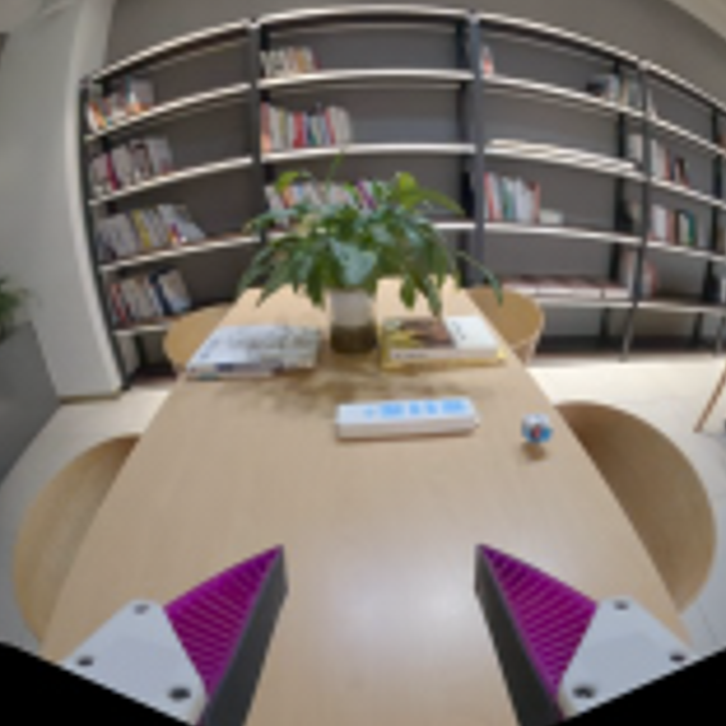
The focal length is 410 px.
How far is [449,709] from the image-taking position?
0.230 metres

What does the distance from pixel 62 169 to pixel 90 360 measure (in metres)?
1.216

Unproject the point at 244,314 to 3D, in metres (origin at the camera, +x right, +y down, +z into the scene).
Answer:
(-0.333, -0.141, 1.107)

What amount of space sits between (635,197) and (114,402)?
11.905ft

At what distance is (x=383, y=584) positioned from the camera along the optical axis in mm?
354

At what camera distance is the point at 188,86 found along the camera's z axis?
69.88 inches

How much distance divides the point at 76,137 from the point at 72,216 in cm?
50.4

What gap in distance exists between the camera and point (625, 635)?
2.69 inches

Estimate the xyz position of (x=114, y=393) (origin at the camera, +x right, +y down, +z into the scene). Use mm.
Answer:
(-1602, 163, 2260)

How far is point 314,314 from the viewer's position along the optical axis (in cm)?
105.7

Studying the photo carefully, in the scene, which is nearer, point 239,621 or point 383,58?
point 239,621

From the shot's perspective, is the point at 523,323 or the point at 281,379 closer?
the point at 281,379

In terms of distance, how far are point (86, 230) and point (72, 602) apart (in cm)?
227.0

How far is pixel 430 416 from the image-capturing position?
0.560m

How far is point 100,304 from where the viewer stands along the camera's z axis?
6.786 ft

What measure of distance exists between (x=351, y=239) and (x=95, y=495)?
0.652m

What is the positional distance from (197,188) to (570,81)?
2.313 m

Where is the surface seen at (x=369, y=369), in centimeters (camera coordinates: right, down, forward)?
(1.3, 1.2, 75.5)

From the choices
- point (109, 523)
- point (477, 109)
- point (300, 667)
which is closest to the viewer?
point (300, 667)

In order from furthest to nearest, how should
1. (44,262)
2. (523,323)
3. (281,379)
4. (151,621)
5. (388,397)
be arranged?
1. (44,262)
2. (523,323)
3. (281,379)
4. (388,397)
5. (151,621)

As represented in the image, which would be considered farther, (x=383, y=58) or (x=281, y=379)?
(x=383, y=58)

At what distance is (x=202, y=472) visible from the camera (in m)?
0.516

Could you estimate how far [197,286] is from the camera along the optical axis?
2.365 m
